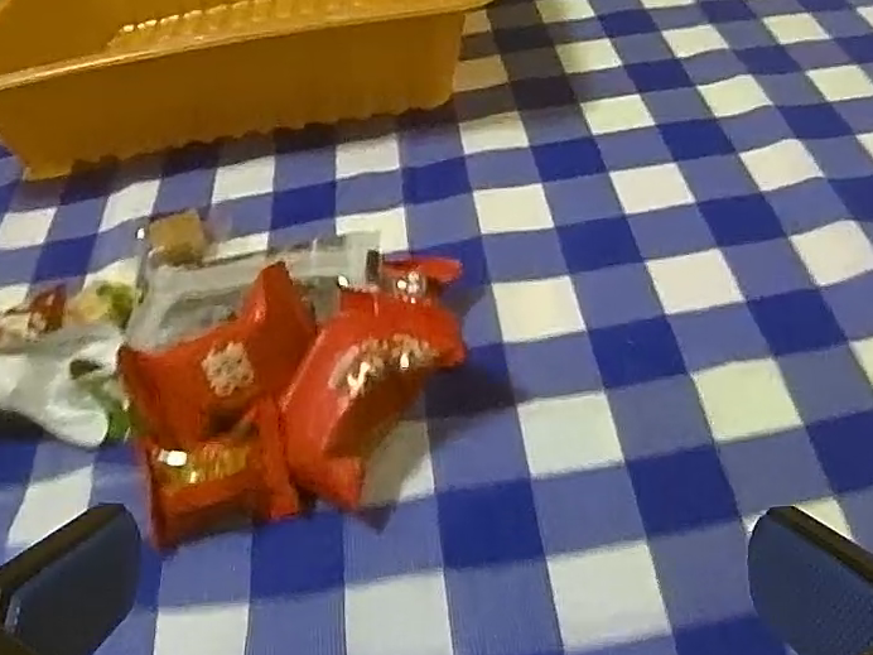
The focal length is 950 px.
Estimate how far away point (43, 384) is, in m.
0.304
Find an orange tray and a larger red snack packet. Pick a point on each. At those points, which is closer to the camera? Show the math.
Orange tray: pixel (71, 72), depth ≈ 37.9 cm
Larger red snack packet: pixel (197, 385), depth ≈ 27.6 cm
Depths: 27.6 < 37.9
Closer to the camera: larger red snack packet
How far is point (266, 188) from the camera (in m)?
0.401
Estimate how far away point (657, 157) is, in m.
0.378
